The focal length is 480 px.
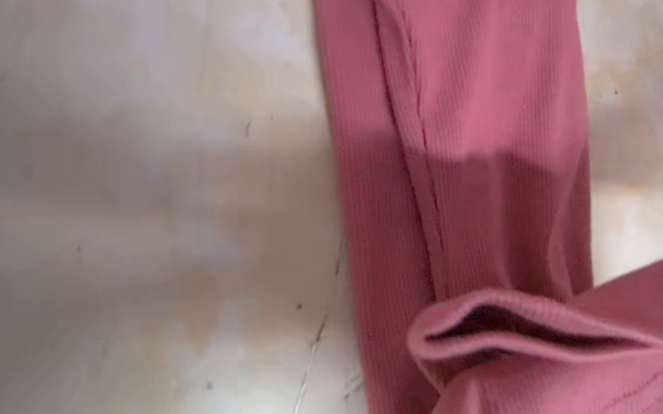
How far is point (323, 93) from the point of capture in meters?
0.157

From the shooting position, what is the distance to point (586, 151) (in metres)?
0.198

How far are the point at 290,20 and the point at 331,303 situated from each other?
0.083m

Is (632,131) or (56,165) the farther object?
(632,131)

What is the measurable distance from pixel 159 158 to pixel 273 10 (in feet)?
0.173

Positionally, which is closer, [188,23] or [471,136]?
[188,23]

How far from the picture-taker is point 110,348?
134mm

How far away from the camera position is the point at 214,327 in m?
0.143

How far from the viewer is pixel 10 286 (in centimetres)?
12.7

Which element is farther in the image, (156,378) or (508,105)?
(508,105)

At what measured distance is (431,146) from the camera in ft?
0.526

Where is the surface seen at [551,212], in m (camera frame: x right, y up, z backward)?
(0.087, -0.002, -0.175)

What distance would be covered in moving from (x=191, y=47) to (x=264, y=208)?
4.5 cm

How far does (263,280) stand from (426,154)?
64 mm

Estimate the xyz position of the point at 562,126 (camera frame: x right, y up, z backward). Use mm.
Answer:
(97, 32, -185)

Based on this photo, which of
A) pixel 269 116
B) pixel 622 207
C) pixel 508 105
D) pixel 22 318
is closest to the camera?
pixel 22 318

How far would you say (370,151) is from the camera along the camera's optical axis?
0.158 metres

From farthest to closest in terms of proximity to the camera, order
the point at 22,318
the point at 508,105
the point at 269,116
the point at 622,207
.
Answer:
the point at 622,207, the point at 508,105, the point at 269,116, the point at 22,318

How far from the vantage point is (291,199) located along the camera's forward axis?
0.152m

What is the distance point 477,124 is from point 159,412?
0.125 m

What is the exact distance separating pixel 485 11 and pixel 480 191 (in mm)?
63

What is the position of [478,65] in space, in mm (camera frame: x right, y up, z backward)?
(53, 48, -164)

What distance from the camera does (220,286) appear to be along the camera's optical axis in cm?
14.4
